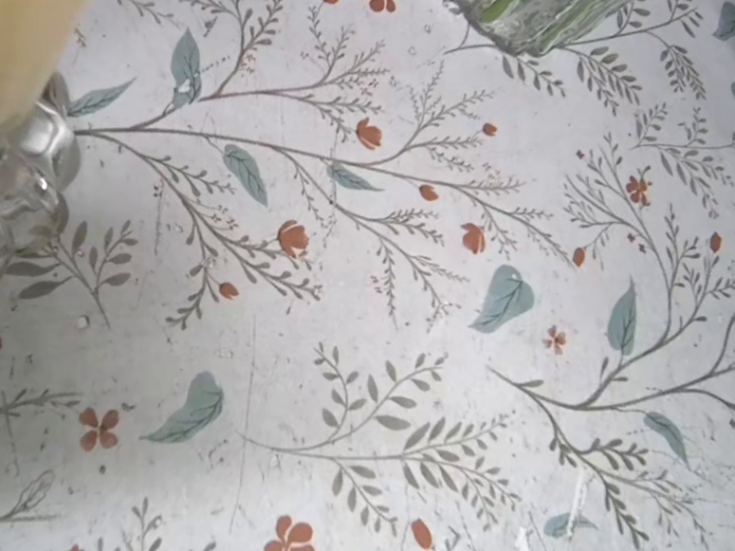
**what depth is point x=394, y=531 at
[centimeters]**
Around 21.6 cm

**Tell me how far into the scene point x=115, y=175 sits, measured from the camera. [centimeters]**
Around 19.2 cm

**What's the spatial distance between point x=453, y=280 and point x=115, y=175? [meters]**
Around 0.129 m

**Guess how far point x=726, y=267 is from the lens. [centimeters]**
Around 33.1 cm

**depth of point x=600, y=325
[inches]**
Around 11.1 in

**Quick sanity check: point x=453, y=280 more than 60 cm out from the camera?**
No

